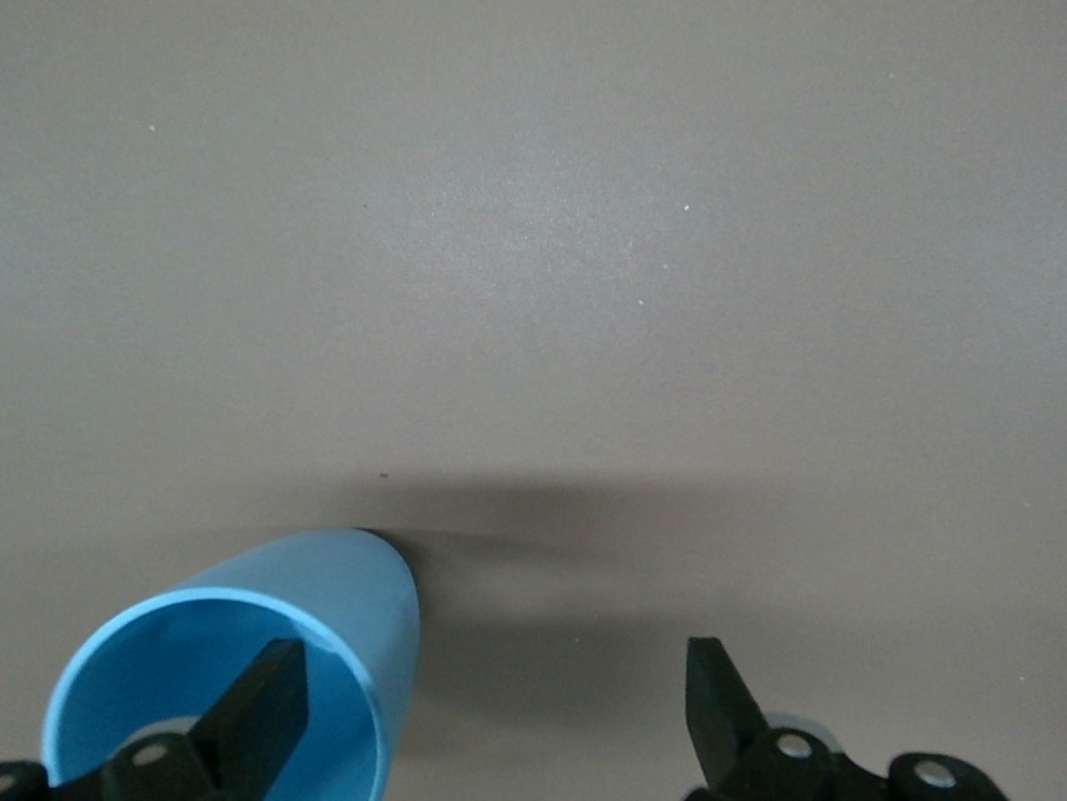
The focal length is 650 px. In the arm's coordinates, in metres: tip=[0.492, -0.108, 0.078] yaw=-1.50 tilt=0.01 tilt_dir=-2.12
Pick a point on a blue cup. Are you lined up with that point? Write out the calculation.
Blue cup: pixel (335, 588)
Spot straight below the gripper: (509, 552)
Error right in the image ≈ -0.044 m
Error up in the image ≈ 0.013 m, ignoring height (the point only appears below the landing spot because of the viewpoint)
Image right, in the arm's axes = (cos(yaw), sin(yaw)) = (cos(-1.50), sin(-1.50)) = (0.071, -0.997)
Image up, in the arm's axes = (-sin(yaw), cos(yaw)) = (0.997, 0.071)
Move = error right × image right + error up × image up = -0.044 × (0.071, -0.997) + 0.013 × (0.997, 0.071) = (0.010, 0.045) m
Goal = tip + move = (0.492, -0.108) + (0.010, 0.045) = (0.502, -0.063) m
Length of the move = √(0.010² + 0.045²) = 0.046 m
Lined up (within 0.02 m)? 0.046 ≥ 0.02, so no
